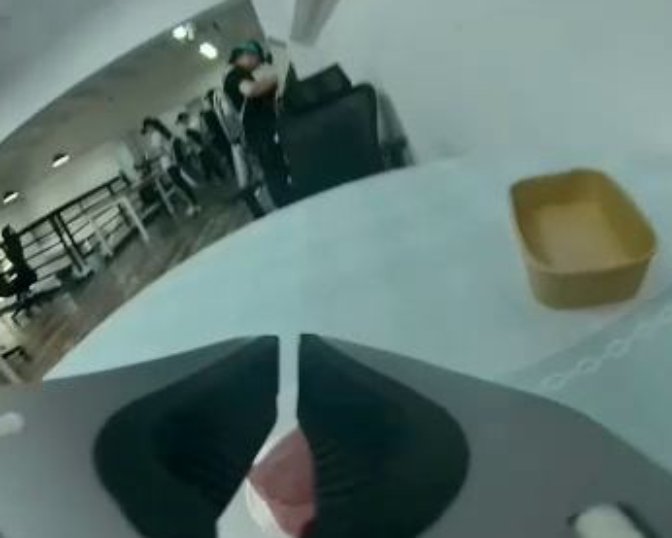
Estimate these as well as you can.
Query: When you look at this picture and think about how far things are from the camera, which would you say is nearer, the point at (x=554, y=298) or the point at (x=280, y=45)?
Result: the point at (x=554, y=298)
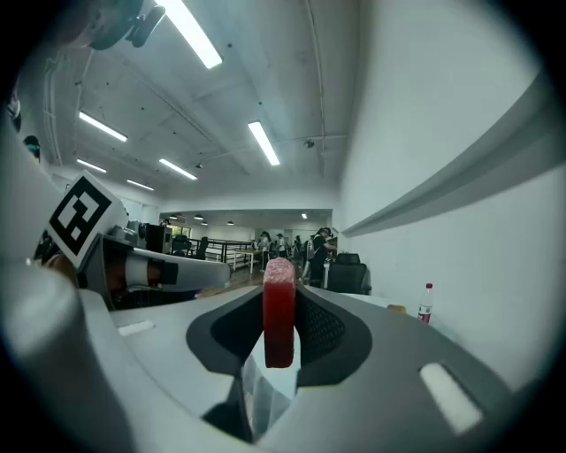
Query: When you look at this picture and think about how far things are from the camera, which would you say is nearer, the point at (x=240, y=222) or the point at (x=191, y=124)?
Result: the point at (x=191, y=124)
